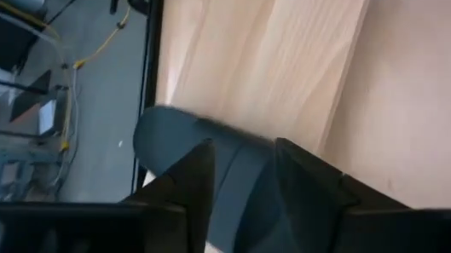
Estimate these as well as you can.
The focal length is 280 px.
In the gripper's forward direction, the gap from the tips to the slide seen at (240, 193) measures 0.064 m.
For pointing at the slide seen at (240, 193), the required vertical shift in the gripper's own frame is down.
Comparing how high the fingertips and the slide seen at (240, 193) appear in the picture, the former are higher.
